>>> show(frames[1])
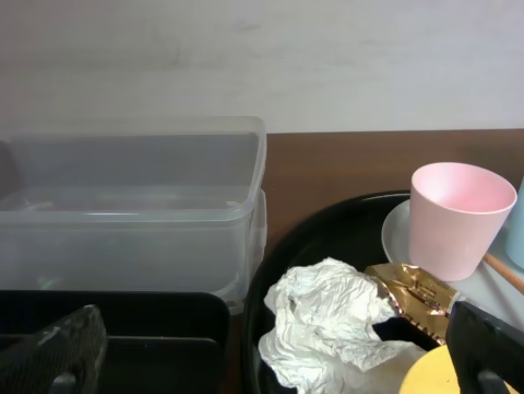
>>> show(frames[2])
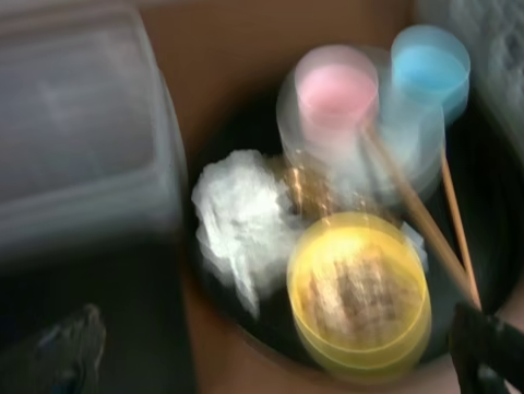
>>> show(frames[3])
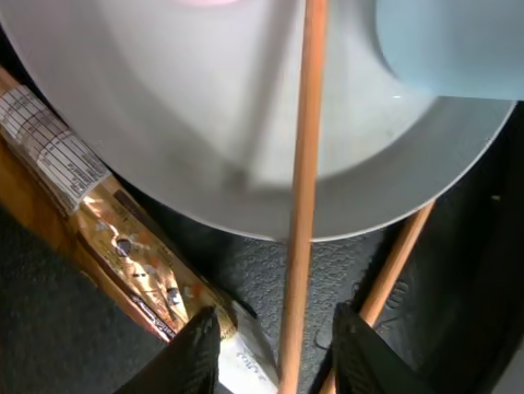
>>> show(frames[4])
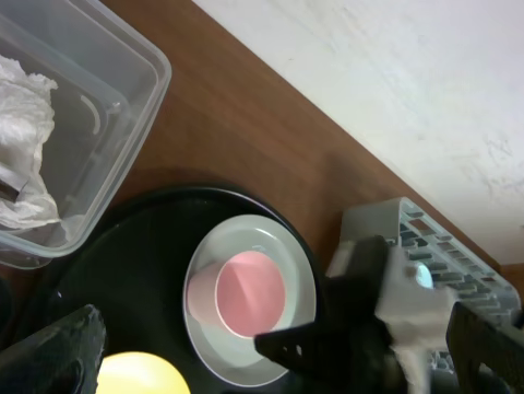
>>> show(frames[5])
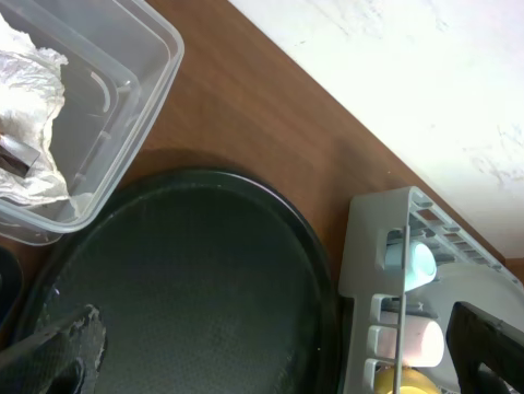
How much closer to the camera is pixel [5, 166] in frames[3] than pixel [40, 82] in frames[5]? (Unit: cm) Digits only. 17.7
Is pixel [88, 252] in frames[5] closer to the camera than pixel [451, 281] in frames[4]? Yep.
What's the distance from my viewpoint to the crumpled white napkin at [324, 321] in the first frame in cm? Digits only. 25.0
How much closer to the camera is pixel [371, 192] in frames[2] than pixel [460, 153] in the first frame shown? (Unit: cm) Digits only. 14.1
